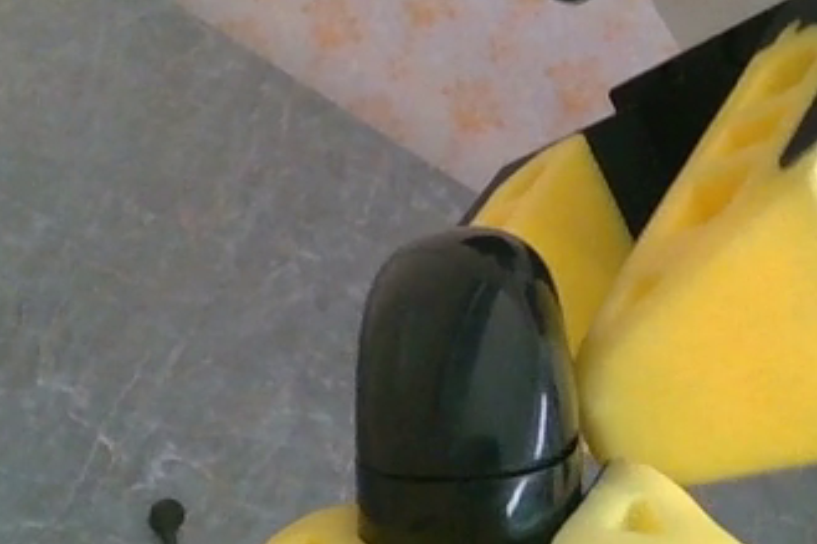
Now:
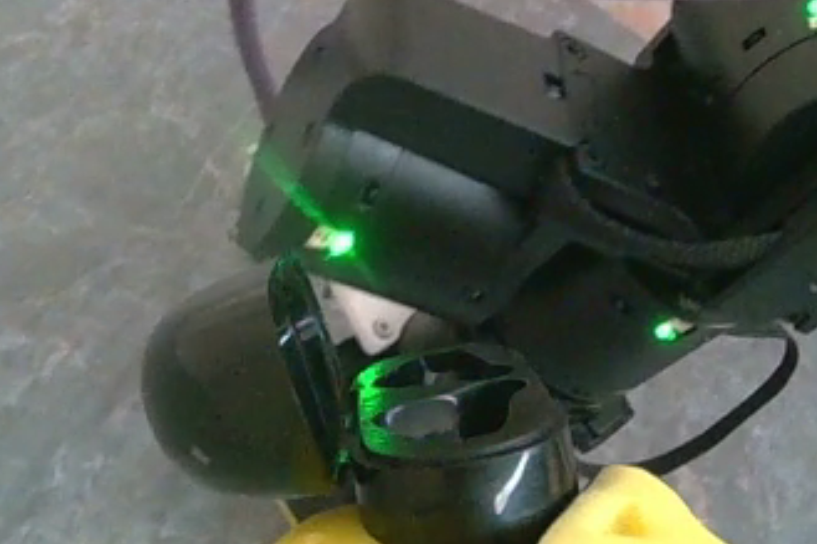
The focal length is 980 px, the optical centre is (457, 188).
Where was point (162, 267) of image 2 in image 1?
out of view
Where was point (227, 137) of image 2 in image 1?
[120, 400]
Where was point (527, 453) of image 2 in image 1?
moved
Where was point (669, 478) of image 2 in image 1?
out of view
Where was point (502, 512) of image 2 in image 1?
moved
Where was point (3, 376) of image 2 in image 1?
out of view
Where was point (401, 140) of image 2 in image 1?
out of view
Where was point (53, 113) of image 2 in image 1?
out of view
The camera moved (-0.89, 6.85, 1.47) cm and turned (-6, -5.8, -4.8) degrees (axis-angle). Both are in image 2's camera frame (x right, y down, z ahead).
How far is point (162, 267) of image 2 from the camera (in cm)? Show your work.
Same point in image 1: out of view, so can't triangulate
Depth ≈ 43.2 cm
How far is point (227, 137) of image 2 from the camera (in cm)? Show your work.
Same point in image 1: (120, 400)
Lens distortion: small
With the camera's turn undone = (120, 400) rotated by (6, 5.8, 4.8) degrees = (220, 267)
Shift in y = 267 − 137 = 130 px
Pixels from centre = 267 − 188 = 79 px
Depth = (focal length × move down − pixels from centre × move ahead) ÷ shift = (980 × 6.85 − 79 × 1.47) ÷ 130 = (6713 − 116.13) ÷ 130 = 6596.87 ÷ 130 = 50.7 cm
